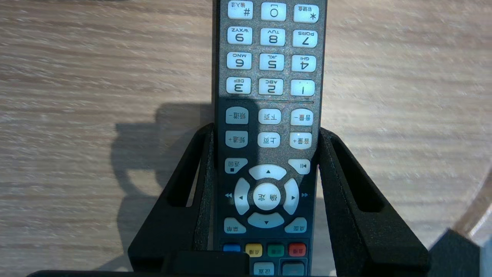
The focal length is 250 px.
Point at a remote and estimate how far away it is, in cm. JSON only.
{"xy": [269, 115], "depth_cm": 12.8}
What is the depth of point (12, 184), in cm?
12.6
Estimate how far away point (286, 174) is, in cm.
13.1
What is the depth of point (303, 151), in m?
0.13
